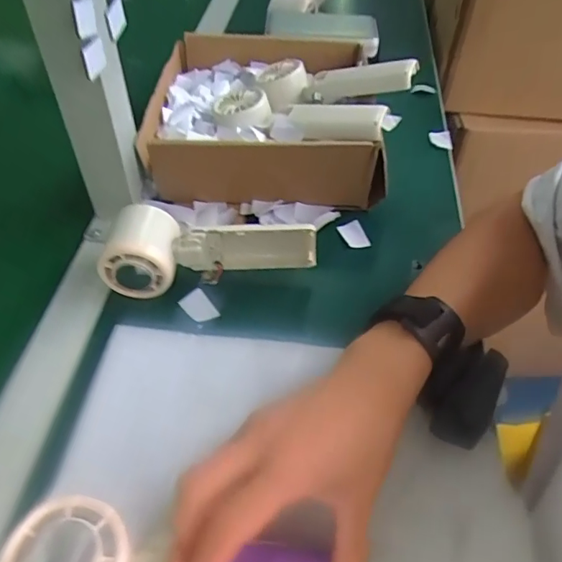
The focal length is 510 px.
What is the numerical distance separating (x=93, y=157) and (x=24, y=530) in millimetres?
284

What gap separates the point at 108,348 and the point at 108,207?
0.145 meters

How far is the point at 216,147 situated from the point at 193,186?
54 mm

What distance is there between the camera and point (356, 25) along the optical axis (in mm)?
664

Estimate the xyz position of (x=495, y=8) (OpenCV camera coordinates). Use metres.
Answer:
(0.330, -0.419, 0.783)

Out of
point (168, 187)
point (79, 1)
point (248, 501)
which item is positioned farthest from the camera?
point (168, 187)

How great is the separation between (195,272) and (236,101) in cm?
17.6

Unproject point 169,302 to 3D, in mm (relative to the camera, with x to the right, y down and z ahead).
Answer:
(-89, 17, 403)

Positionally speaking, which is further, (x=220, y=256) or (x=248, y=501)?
(x=220, y=256)

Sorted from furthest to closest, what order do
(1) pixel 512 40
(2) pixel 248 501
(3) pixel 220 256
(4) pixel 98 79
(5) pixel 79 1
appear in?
(1) pixel 512 40, (3) pixel 220 256, (4) pixel 98 79, (5) pixel 79 1, (2) pixel 248 501

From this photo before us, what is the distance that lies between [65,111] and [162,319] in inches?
6.86

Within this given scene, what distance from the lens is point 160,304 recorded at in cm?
40.0

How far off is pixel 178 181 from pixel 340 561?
12.88 inches

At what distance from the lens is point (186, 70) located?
1.842 feet

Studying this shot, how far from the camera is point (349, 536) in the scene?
0.259 metres

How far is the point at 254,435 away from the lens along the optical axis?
0.843 ft

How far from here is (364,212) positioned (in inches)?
18.84

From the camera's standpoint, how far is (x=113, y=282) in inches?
15.46

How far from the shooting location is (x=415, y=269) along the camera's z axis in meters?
0.437

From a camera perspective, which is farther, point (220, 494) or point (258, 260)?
point (258, 260)

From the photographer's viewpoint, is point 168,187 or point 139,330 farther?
point 168,187

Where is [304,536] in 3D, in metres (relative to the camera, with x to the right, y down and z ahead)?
(0.013, 0.143, 0.284)

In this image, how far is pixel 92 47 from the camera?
34.9 cm
